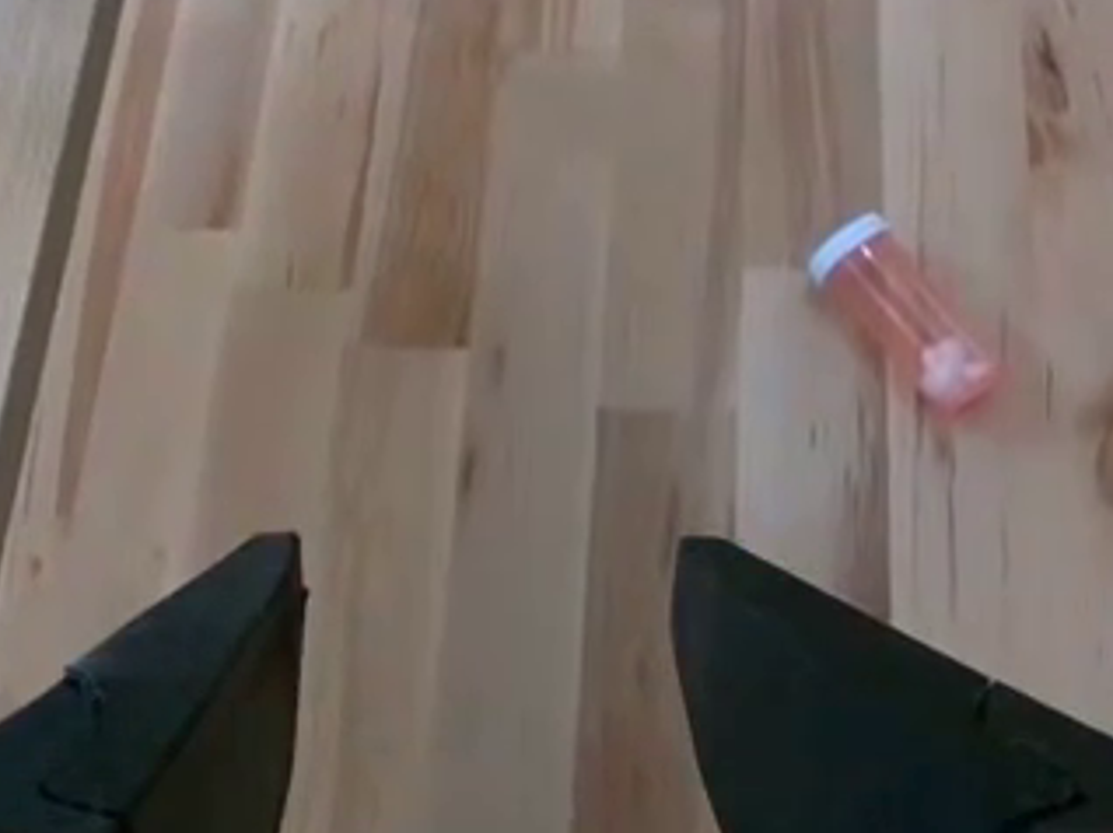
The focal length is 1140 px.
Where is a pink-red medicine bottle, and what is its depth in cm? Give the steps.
Location: (869, 281)
Edges: (833, 233), (971, 405)
Apparent size = √((971 − 833)² + (405 − 233)²) = 221 px
Real size ≈ 6.5 cm
Distance = focal length × real size ÷ apparent size = 1140 × 6.5 ÷ 221 = 33.5 cm
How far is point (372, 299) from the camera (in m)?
0.394
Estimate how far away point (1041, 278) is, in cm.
34.5
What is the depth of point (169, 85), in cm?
44.3
